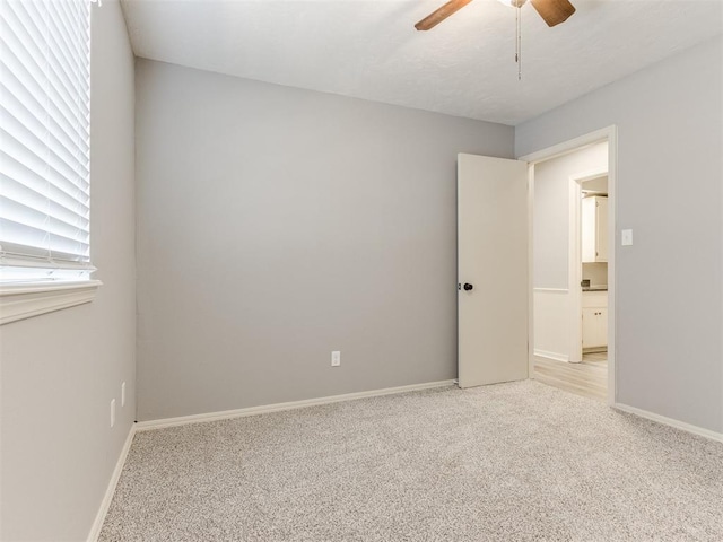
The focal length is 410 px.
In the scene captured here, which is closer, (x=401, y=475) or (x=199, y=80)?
(x=401, y=475)

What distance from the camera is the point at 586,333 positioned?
4973mm

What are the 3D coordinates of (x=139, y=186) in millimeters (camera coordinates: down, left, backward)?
(-536, 1414, -2641)

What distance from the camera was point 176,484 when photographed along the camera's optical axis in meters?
1.91

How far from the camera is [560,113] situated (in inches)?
136

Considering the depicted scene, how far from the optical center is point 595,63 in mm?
2768

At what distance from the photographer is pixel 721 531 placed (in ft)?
5.14

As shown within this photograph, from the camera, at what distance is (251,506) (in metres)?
1.74

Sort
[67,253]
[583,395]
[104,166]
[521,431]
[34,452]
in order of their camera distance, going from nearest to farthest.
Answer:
[34,452] → [67,253] → [104,166] → [521,431] → [583,395]

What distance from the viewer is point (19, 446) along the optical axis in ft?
2.98

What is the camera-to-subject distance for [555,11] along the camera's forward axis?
189 centimetres

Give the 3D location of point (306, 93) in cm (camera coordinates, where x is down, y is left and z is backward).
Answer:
(-134, 41, -311)

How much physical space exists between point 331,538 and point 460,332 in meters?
2.26

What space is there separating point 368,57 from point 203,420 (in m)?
2.62

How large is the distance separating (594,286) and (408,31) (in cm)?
450

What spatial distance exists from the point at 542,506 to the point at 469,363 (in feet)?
5.99

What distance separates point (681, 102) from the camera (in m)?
2.62

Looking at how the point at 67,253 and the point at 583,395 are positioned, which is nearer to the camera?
the point at 67,253

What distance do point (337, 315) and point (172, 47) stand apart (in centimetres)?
207

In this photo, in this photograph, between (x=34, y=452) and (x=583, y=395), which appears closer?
(x=34, y=452)

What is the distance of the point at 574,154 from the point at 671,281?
2.33 meters

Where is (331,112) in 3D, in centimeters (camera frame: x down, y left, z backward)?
(-122, 23, -320)

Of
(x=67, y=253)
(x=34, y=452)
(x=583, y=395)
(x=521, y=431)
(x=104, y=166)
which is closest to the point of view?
(x=34, y=452)
